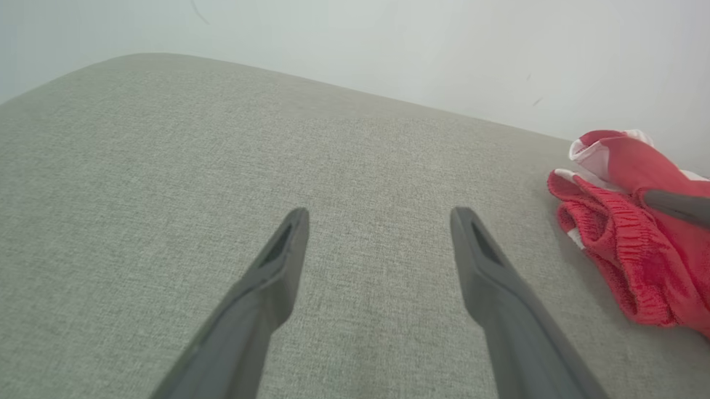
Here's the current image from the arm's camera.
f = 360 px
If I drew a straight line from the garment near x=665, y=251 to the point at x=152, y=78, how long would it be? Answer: It comes to 465 mm.
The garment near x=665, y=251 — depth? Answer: Close to 191 mm.
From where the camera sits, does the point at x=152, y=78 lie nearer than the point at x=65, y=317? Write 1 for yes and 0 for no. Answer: 0
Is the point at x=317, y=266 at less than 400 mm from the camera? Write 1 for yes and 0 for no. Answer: 1
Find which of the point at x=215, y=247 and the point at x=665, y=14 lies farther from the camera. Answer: The point at x=665, y=14, it's more distant.
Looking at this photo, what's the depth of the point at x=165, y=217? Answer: Roughly 215 mm from the viewpoint.
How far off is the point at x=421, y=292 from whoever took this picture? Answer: 200 mm from the camera.
